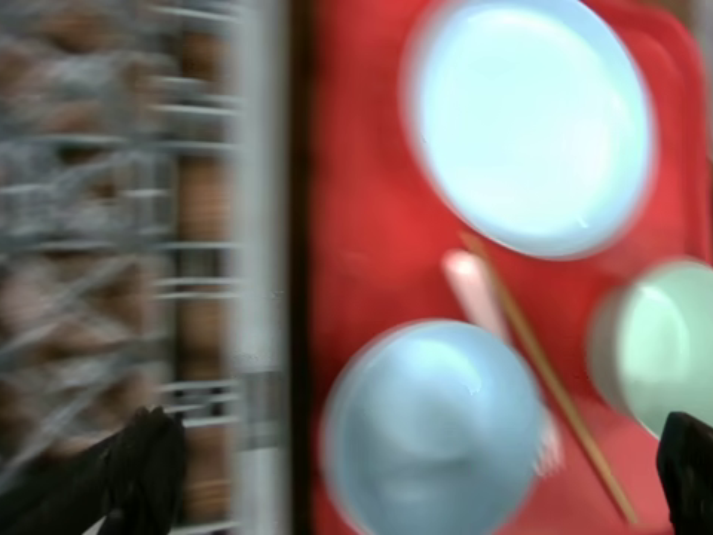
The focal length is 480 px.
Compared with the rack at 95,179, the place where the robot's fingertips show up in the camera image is lower.
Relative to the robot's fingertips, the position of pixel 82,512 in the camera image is lower.
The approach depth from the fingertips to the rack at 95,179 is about 161 mm.
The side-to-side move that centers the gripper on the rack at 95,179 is 160 mm left.
